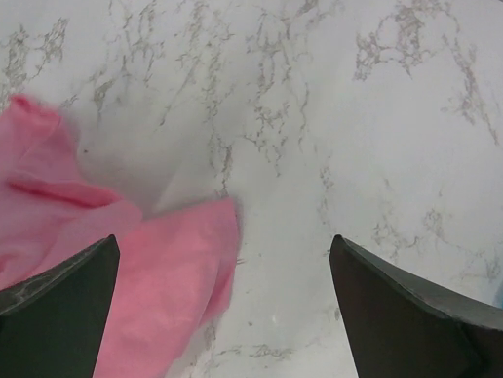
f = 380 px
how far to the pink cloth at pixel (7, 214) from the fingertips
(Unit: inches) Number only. 9.2
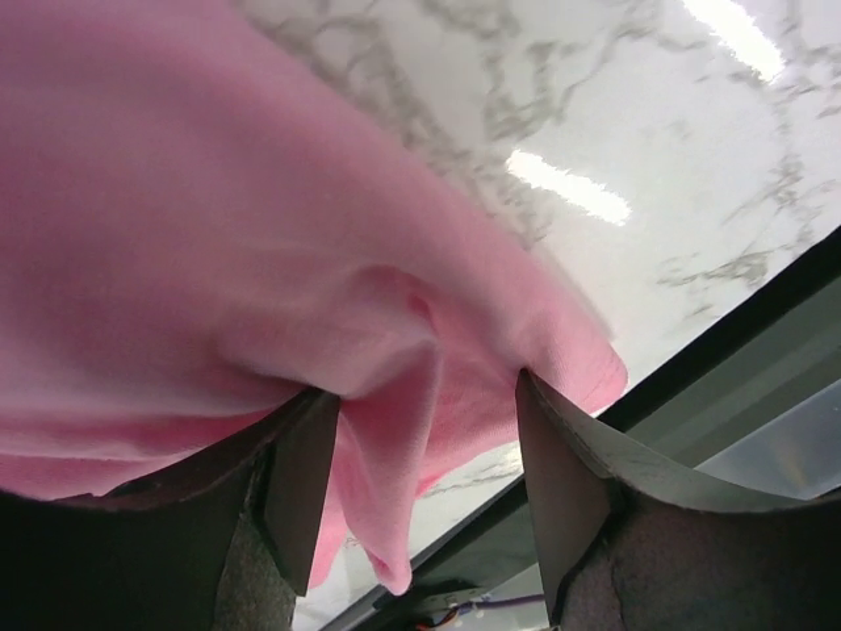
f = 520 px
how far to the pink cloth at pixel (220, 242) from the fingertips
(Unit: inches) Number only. 2.9
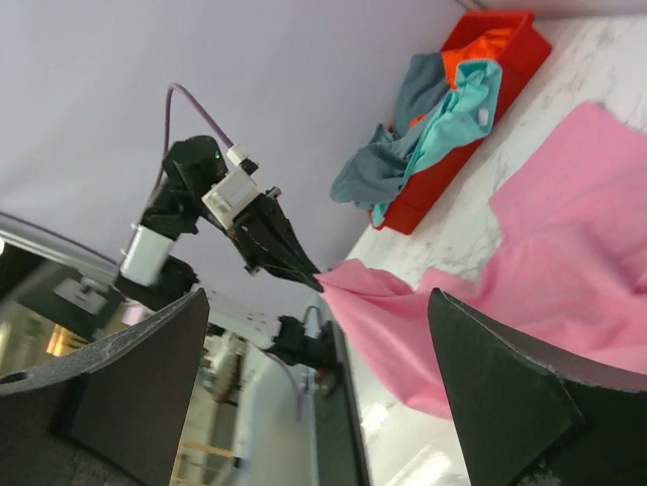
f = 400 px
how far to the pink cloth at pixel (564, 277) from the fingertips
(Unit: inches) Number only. 15.8
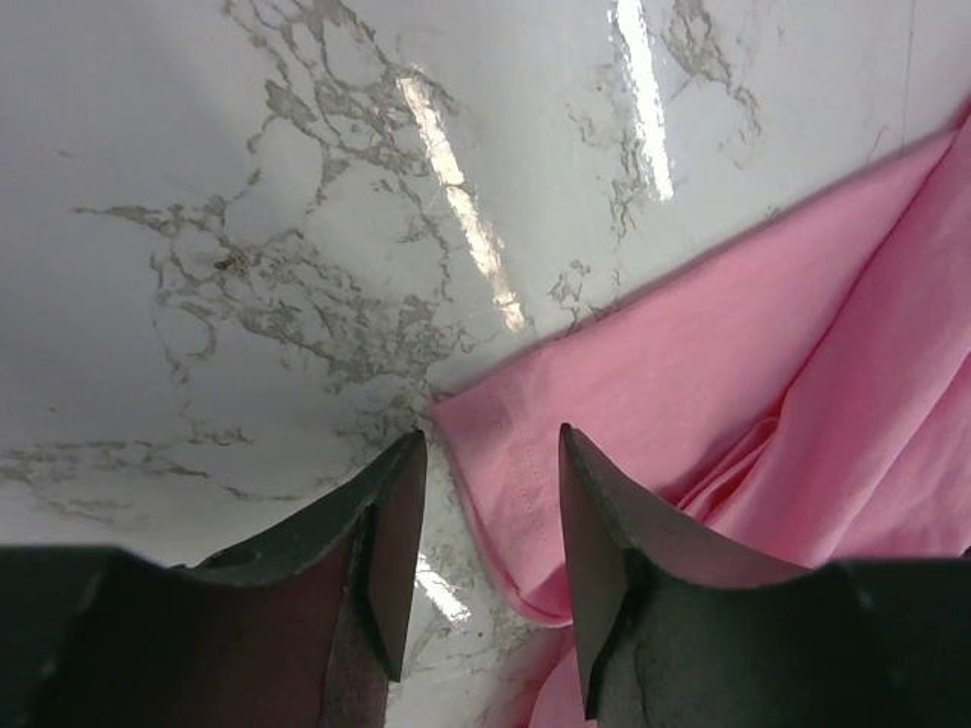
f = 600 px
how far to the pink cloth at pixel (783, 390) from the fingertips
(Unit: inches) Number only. 4.8
